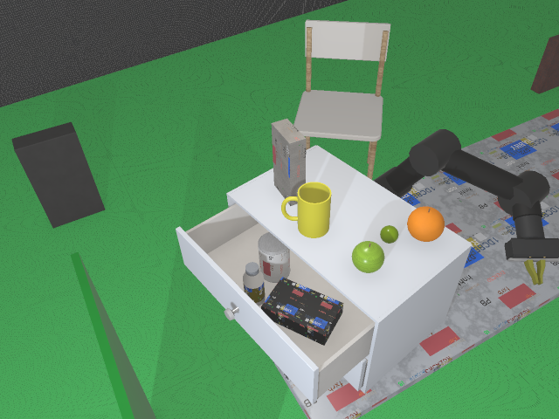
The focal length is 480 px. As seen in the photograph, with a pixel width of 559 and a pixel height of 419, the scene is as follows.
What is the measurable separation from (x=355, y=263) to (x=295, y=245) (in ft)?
0.494

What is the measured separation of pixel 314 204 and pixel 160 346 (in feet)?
4.400

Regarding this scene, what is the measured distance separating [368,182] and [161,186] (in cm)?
186.1

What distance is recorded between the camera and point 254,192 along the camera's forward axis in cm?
120.8

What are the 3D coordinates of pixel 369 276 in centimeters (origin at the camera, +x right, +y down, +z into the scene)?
(18.8, 13.9, 100.6)

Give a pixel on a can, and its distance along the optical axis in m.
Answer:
(273, 258), 1.109 m

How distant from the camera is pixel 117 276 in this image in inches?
92.74

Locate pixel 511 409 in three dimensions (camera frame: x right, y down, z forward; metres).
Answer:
(0.877, 0.758, 1.830)

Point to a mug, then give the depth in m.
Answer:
[311,213], 1.037 m

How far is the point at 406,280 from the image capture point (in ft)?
3.266

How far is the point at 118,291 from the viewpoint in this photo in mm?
2290

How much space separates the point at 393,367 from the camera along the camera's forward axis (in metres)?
1.167

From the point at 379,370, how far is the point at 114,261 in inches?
66.72

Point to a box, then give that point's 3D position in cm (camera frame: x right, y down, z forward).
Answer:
(288, 158), at (2.0, -11.3, 107.4)

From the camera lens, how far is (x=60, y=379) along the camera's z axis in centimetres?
197.2

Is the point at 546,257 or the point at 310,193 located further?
the point at 546,257

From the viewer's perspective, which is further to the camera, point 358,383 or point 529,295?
point 529,295

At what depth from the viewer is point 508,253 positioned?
1.236 meters

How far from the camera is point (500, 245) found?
1.443 meters

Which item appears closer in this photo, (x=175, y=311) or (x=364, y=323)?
(x=364, y=323)
